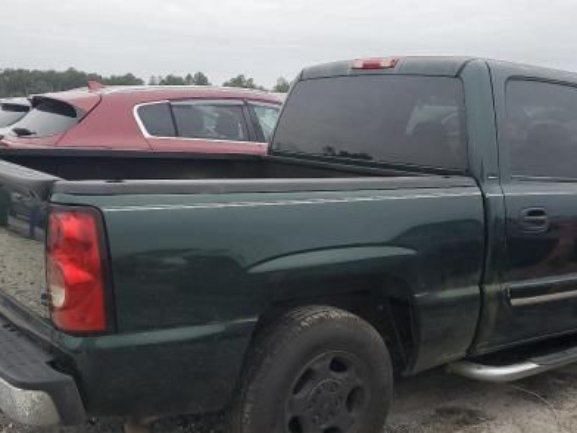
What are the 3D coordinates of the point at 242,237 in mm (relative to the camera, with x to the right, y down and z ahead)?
(-167, 78, 2615)

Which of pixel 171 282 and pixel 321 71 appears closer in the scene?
pixel 171 282

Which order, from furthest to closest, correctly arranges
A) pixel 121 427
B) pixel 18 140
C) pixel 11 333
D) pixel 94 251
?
pixel 18 140 > pixel 121 427 > pixel 11 333 > pixel 94 251

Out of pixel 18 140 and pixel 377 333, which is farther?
pixel 18 140

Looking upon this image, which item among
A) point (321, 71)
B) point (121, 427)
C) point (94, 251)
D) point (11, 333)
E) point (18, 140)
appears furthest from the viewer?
point (18, 140)

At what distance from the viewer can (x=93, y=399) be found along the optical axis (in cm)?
247

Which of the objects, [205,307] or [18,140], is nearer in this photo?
[205,307]

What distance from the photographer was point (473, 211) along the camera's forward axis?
325cm

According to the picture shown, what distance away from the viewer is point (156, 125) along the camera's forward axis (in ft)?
22.1

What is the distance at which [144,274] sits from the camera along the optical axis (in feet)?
8.05

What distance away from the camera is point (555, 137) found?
3796 mm

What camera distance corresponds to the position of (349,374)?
3.00 metres

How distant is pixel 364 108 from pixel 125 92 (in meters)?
3.49

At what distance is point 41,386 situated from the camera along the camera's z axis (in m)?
2.40

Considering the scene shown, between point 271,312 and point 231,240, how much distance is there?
1.45 ft

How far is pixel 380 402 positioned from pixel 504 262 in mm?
901

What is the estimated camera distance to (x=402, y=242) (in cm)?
303

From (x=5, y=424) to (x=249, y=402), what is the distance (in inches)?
59.1

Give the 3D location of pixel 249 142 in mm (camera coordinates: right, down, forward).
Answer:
(-380, -727, 7177)

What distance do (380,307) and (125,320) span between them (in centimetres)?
126

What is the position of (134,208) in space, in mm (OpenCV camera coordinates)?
(-512, -25, 2440)

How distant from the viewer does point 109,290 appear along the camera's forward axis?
240 centimetres

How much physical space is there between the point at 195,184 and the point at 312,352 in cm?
82
